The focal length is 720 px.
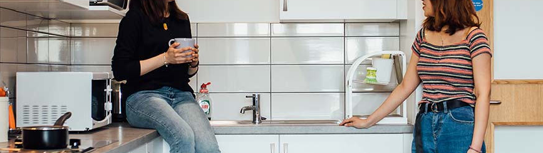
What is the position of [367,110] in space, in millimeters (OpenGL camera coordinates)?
(469, -163, -3496)

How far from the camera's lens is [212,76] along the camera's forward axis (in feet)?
11.5

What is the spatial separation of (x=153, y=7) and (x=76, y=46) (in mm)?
861

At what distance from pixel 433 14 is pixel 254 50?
47.4 inches

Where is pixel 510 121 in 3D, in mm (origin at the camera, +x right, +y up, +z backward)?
(1059, -198, -3172)

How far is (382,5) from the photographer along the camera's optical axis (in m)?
3.23

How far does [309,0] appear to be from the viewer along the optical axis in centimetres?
325

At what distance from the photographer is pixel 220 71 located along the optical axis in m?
3.52

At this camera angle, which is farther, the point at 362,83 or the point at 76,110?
the point at 362,83

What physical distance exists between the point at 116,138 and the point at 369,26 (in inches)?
59.7

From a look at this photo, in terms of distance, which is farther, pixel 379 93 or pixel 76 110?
pixel 379 93

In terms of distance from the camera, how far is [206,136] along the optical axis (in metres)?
2.72

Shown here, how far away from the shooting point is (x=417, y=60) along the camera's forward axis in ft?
8.82

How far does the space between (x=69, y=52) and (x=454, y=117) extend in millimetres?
1904

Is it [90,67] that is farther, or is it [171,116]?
[90,67]

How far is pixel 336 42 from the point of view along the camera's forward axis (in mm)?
3520

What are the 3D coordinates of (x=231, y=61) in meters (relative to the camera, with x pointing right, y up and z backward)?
(-0.19, 0.07, -3.52)

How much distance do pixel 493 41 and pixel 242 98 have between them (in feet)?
3.96

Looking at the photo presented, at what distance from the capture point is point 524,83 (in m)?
3.15

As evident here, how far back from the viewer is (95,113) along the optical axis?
9.04 ft

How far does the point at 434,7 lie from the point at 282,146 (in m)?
0.92
